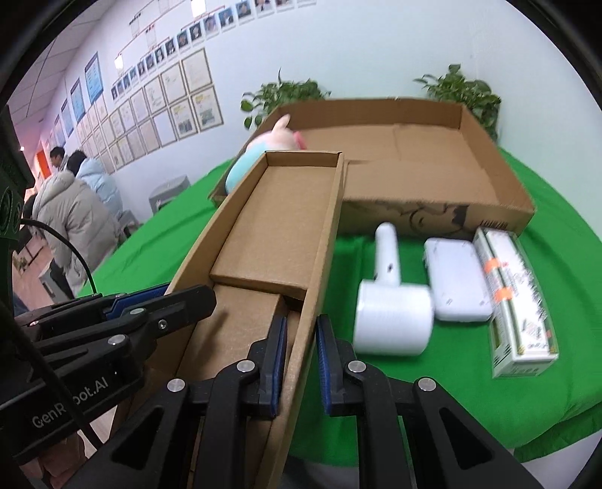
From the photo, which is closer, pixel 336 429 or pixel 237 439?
pixel 237 439

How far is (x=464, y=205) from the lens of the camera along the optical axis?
0.244 m

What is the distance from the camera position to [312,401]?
0.182m

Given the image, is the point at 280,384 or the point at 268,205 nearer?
the point at 280,384

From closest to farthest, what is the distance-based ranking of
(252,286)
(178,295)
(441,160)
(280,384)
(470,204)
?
(280,384)
(178,295)
(252,286)
(470,204)
(441,160)

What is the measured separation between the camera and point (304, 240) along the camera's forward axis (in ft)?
0.577

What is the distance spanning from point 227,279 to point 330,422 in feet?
0.501

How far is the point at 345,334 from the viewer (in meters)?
0.226

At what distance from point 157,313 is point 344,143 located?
505mm

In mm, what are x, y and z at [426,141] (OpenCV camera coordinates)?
(295, -261, 428)

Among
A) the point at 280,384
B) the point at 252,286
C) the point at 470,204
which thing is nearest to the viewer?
the point at 280,384

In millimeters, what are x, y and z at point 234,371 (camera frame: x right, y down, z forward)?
(-24, 43, 75)

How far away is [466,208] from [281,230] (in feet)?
0.820

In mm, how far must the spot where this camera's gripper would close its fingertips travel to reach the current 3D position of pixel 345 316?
129

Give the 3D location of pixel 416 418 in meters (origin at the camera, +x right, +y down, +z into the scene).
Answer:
(0.038, 0.053, 0.054)

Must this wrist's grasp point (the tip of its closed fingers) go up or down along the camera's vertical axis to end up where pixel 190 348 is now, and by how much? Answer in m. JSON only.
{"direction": "down", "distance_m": 0.030}

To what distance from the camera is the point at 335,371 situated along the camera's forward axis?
77 mm

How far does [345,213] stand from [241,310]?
0.213m

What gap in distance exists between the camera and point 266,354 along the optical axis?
0.088m

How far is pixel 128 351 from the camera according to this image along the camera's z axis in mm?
67

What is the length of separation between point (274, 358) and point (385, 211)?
0.872ft

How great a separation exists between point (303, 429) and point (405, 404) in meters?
0.148

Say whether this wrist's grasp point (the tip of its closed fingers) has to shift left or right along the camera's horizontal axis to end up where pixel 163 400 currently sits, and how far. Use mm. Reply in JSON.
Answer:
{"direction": "left", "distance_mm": 45}

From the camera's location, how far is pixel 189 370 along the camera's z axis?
0.129m

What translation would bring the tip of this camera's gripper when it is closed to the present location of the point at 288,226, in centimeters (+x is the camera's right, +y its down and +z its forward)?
(-0.9, -6.0, 5.9)

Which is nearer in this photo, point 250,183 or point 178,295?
point 178,295

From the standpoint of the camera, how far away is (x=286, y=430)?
7.6cm
